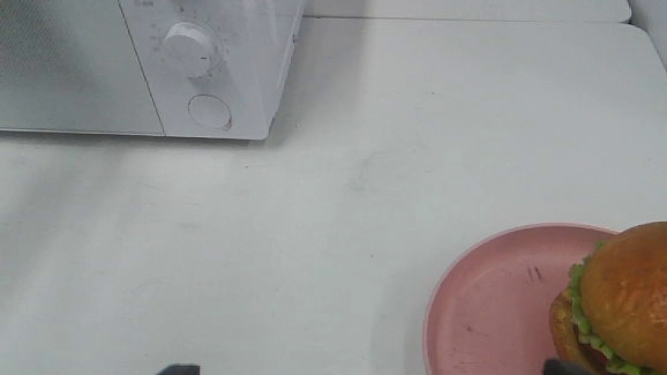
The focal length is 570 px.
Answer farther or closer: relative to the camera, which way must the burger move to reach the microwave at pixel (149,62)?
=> farther
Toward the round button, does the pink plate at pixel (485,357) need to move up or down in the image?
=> up
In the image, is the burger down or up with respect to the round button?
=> down
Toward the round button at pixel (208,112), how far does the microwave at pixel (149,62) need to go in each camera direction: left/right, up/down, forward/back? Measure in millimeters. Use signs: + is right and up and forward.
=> +36, -30, +35
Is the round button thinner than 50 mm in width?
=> yes
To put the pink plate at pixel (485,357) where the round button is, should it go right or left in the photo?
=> left
